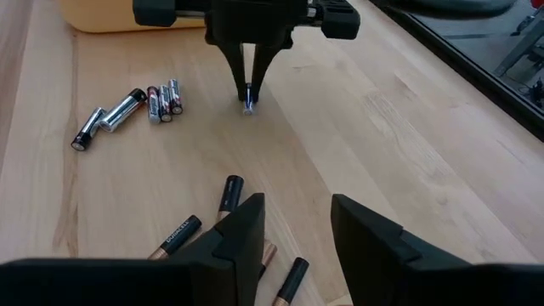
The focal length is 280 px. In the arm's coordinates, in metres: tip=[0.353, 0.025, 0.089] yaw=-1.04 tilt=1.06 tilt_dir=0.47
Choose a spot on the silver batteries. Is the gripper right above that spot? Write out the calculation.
Silver batteries: at (127, 105)
Spot straight below the gripper: (274, 278)
Error right in the picture ≈ -0.135 m
Error up in the picture ≈ 0.138 m
Picture right, in the arm's axes = (cos(yaw), sin(yaw)) = (cos(-1.04), sin(-1.04)) = (0.506, -0.862)
Picture up, in the arm's axes = (-sin(yaw), cos(yaw)) = (0.862, 0.506)
Move = error right × picture right + error up × picture up = -0.135 × (0.506, -0.862) + 0.138 × (0.862, 0.506) = (0.051, 0.186) m
Goal = tip + move = (0.353, 0.025) + (0.051, 0.186) = (0.404, 0.211) m
Length of the move = √(0.051² + 0.186²) = 0.193 m
Lined up (within 0.02 m)? 0.193 ≥ 0.02, so no
